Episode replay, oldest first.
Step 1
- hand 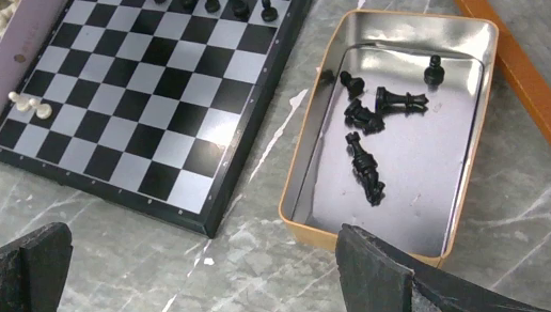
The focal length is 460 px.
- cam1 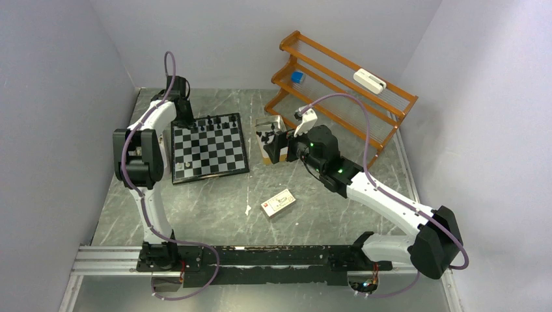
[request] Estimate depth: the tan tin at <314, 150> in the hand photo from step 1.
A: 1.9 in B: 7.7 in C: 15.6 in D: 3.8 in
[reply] C
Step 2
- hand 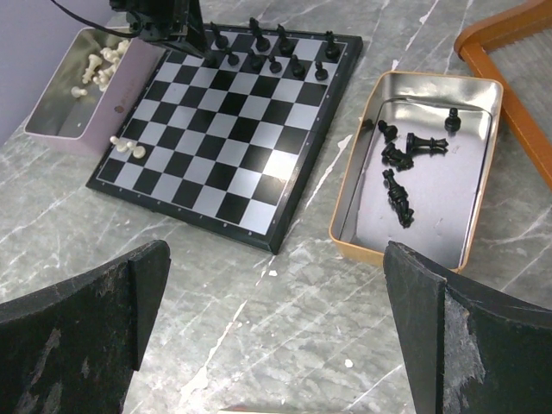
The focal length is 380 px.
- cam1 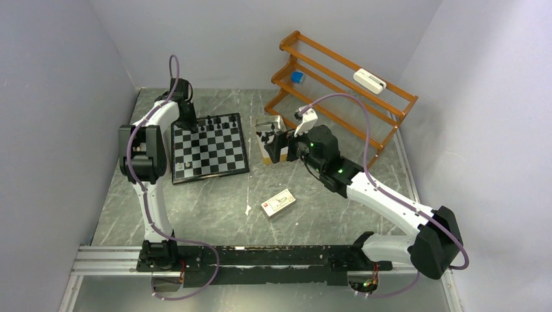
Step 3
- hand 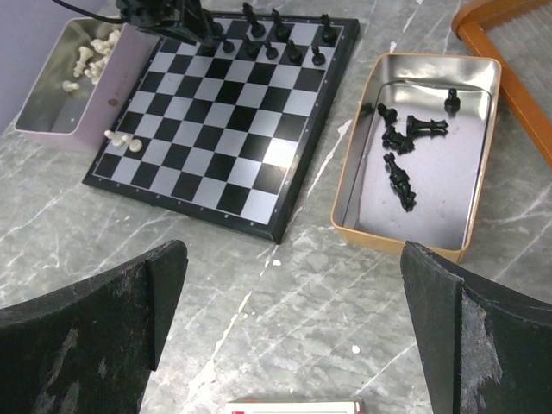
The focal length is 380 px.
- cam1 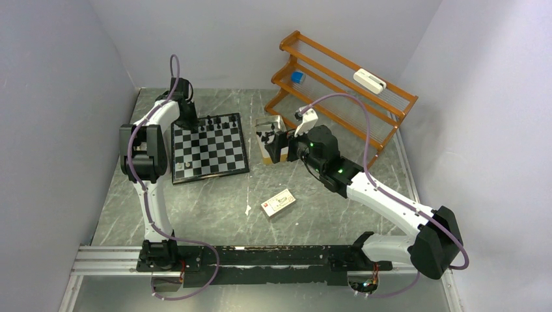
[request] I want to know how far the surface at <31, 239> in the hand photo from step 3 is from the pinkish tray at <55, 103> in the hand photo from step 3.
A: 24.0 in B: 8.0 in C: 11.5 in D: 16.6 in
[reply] B
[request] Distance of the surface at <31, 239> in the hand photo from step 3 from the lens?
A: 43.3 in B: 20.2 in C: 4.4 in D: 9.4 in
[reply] B
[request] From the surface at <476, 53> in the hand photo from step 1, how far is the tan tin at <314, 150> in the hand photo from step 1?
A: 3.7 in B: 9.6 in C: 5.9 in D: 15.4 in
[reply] C
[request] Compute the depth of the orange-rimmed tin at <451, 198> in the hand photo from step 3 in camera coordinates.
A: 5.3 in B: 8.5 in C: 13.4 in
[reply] C
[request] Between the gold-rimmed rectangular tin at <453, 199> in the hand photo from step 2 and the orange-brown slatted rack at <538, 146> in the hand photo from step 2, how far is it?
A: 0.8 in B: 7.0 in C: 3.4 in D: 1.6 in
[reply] C
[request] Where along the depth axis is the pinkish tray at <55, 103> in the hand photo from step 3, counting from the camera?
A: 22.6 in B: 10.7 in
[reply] A
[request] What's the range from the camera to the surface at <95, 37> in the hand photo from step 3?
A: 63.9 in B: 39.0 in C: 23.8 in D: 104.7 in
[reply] C
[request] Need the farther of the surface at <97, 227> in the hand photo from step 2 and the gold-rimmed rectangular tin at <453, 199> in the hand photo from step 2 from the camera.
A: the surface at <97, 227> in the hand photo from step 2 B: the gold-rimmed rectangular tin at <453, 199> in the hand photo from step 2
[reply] A
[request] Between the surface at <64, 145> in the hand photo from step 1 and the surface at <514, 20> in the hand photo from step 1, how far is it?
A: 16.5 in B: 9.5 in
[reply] A
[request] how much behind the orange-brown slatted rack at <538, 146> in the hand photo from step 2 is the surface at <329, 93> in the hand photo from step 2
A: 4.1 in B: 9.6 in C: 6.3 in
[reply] A
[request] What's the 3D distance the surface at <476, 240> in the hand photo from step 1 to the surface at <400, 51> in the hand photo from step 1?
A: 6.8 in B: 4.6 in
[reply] A
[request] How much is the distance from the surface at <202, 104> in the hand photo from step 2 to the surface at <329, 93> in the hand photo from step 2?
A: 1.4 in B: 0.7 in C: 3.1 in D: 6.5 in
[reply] D
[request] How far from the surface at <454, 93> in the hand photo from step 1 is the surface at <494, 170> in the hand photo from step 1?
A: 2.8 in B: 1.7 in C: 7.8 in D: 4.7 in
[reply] A
